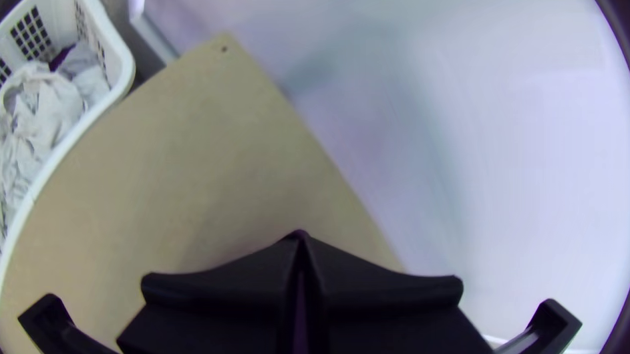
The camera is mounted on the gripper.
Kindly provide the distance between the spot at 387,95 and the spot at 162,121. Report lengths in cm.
around 29.6cm
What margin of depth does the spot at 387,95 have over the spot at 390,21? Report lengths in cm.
around 8.9cm
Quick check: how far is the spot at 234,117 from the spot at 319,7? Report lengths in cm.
around 18.7cm
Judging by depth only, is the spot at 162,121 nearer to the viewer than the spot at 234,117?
yep
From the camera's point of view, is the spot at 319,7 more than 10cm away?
yep
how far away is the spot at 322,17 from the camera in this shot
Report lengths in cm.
around 25.5cm
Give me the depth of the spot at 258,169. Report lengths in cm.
around 28.9cm
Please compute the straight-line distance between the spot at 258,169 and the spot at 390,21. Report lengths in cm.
around 24.8cm
